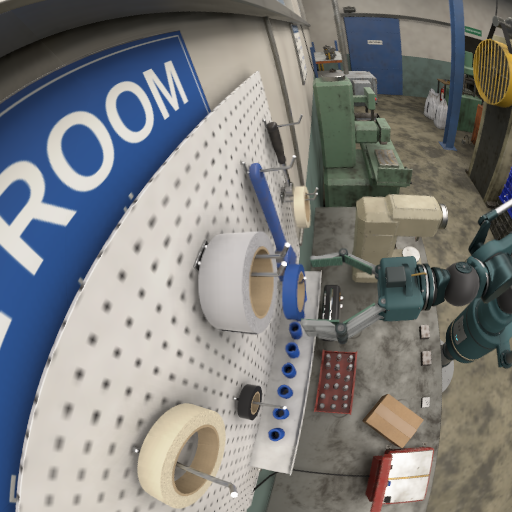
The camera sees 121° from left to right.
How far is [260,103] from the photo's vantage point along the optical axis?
441 mm

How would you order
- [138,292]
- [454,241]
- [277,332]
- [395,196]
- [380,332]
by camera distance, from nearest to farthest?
[138,292]
[277,332]
[395,196]
[380,332]
[454,241]

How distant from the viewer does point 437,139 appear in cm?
336.4

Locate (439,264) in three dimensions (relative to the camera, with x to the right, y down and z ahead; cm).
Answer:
(190.5, 8.8, 202.5)

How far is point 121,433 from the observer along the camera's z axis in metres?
0.132

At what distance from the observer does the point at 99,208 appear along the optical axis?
0.153 metres

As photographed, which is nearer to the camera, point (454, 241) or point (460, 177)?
point (454, 241)

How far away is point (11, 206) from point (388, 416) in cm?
117.3

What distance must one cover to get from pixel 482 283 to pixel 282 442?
1.735 feet

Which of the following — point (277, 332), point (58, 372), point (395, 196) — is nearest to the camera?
point (58, 372)

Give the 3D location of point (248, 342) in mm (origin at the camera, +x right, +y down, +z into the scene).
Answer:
(-13, 148, 399)

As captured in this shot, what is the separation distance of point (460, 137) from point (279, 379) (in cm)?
564.2

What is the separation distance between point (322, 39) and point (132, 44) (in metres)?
7.219

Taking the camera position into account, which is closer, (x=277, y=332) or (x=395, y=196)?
(x=277, y=332)

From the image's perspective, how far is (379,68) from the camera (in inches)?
180.85

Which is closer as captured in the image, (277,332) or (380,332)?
(277,332)

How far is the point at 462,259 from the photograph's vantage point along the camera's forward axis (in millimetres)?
1960

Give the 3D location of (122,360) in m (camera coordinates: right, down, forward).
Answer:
(-0.097, 0.076, 0.148)

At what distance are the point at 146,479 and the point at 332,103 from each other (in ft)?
7.179

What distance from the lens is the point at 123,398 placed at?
14.2cm

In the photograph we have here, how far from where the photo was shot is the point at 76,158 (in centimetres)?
12.7

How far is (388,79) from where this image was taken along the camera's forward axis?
4.765 m

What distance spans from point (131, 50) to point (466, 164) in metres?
4.701
